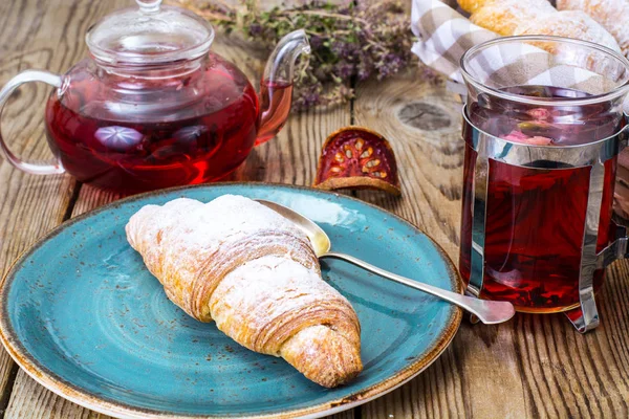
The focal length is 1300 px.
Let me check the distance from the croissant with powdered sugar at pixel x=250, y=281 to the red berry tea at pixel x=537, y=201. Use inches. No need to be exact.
5 in

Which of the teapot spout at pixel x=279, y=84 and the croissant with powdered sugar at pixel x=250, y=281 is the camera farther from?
the teapot spout

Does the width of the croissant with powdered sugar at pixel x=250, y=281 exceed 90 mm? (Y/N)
N

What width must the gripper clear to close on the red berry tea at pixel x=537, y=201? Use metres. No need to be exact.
0.07 m

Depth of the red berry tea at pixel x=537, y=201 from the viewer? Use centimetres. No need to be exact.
60 cm

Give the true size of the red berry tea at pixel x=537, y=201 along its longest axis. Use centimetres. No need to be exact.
10 cm

